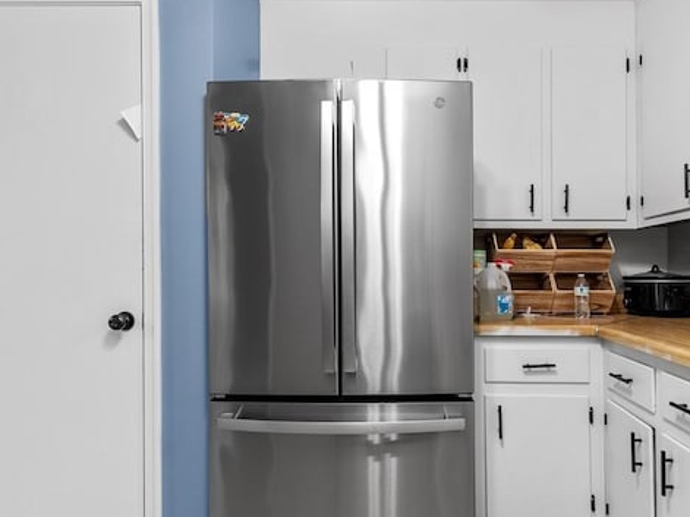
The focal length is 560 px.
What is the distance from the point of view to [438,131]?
1.80 m

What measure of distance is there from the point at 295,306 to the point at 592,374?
1145mm

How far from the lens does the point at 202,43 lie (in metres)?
1.91

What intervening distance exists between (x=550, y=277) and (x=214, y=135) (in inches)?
63.4

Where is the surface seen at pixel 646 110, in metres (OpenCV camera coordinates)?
(1.26, -0.62, 2.34)

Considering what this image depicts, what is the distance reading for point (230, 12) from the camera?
6.99 ft

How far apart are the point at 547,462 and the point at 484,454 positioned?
0.77 feet

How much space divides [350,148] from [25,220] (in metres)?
1.12

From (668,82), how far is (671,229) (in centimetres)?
81

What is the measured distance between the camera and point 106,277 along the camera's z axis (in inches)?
74.1

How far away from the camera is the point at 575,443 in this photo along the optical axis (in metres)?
2.04

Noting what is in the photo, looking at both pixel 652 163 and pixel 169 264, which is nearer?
pixel 169 264

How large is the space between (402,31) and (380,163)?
3.42 feet

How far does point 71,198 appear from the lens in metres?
1.89

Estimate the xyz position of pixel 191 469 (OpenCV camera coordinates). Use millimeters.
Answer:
(-519, 713, 1864)

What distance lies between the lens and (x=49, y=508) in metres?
1.87

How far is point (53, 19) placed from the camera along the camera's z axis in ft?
6.25

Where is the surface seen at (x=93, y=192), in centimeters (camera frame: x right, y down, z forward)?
(-84, -22, 189)

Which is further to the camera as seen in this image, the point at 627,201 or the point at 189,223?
the point at 627,201

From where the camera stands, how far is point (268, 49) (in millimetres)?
2541

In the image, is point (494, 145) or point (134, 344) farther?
point (494, 145)
